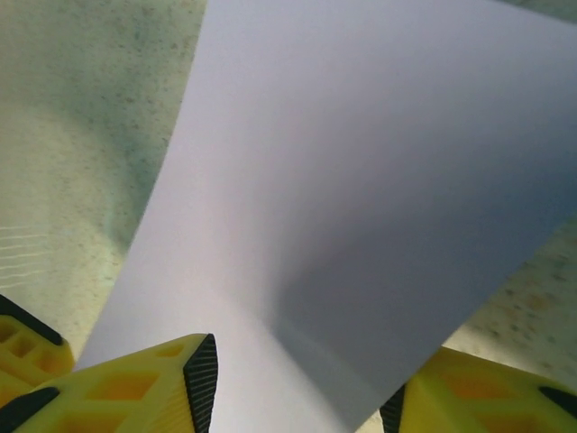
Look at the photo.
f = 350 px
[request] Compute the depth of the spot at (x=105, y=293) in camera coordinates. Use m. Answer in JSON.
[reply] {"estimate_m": 0.270}
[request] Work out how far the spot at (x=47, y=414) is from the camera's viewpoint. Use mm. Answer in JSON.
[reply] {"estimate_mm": 56}
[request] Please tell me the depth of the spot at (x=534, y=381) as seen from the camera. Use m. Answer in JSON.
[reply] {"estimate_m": 0.064}
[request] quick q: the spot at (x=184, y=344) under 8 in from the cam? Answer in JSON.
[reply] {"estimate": true}
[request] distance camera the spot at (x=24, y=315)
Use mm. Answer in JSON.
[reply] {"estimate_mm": 161}
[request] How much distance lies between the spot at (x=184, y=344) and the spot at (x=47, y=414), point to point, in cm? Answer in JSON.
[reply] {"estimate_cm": 3.0}
